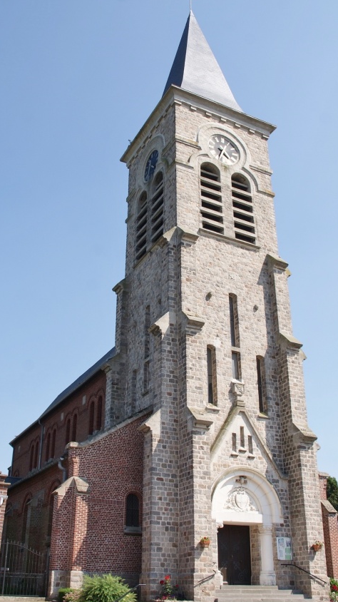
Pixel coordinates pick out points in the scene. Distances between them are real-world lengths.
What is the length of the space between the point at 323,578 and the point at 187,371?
8.79 metres

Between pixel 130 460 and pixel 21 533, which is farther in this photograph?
pixel 21 533

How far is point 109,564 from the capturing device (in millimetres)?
20694

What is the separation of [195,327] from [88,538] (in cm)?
848

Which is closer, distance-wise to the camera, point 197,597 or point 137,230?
point 197,597

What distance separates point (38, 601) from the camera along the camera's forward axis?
19418 mm

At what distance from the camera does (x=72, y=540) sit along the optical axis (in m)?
20.2

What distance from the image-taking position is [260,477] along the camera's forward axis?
22.6 m

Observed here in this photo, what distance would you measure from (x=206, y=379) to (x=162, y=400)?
1999 mm

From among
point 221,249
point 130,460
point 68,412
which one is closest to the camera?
point 130,460

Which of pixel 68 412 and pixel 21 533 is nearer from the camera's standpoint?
pixel 21 533

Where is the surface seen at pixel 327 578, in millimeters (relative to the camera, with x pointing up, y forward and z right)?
(-10027, 21519, 5742)

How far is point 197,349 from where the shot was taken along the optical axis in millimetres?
22789

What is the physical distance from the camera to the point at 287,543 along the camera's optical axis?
2224 centimetres

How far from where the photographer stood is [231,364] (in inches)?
947

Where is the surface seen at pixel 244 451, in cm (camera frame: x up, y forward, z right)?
(-569, 2243, 285)

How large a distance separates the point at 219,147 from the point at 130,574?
1981cm

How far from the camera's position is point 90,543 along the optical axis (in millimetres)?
20567

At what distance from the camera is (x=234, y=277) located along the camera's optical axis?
85.6 ft

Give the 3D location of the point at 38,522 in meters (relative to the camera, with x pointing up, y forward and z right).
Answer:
(-9.87, 26.30, -5.84)

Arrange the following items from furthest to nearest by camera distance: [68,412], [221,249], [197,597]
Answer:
1. [68,412]
2. [221,249]
3. [197,597]

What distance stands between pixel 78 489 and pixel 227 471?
5481mm

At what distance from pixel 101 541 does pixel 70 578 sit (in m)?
1.69
